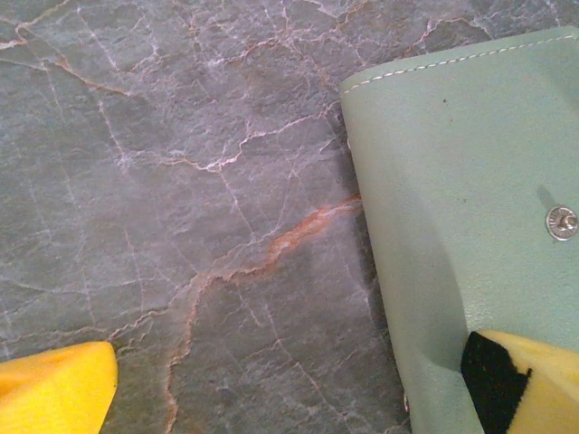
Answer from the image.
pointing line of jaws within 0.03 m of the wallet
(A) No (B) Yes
(A) No
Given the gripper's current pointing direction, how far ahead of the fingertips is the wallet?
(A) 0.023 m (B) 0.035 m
(A) 0.023 m
